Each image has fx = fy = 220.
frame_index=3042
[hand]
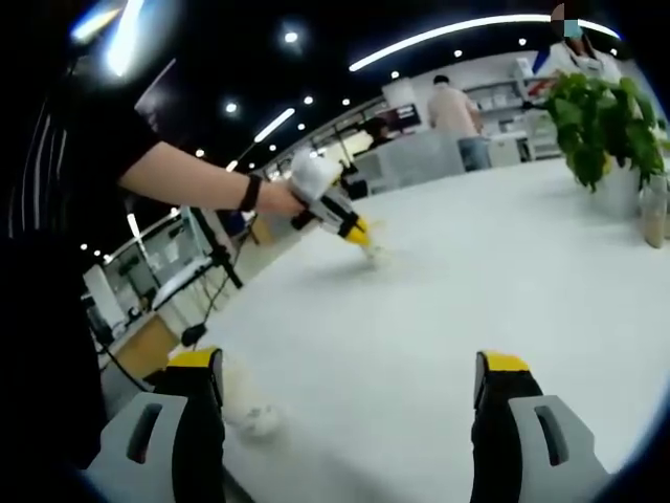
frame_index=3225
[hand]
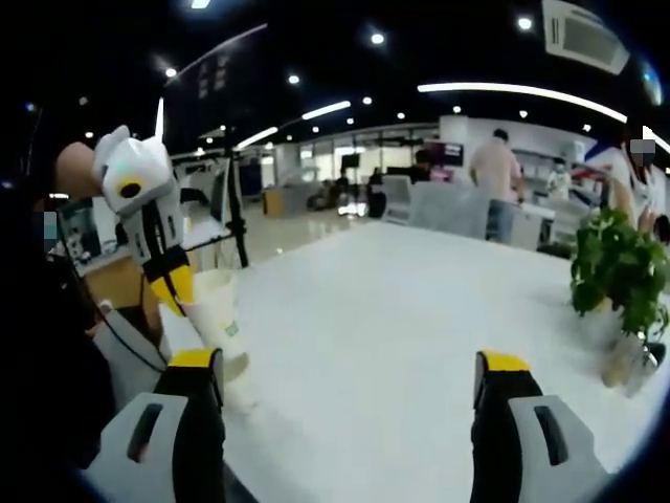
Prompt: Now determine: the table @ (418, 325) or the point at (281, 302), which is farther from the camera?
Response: The point at (281, 302).

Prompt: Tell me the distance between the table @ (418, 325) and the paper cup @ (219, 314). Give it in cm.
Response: 39 cm.

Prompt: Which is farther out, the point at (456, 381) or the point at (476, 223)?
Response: The point at (476, 223).

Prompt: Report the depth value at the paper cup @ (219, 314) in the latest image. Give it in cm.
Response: 18 cm.

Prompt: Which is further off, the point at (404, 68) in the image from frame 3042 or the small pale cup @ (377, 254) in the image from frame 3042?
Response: The point at (404, 68) in the image from frame 3042.

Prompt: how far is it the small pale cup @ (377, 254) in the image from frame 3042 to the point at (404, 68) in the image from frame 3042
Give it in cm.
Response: 508 cm.

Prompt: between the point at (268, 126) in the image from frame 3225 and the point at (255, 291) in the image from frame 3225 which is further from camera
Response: The point at (268, 126) in the image from frame 3225.

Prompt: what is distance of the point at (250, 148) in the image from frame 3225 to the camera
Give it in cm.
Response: 491 cm.

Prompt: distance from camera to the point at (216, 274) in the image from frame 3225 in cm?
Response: 20 cm.

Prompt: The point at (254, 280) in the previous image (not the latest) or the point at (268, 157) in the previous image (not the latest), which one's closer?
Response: The point at (254, 280) in the previous image (not the latest).

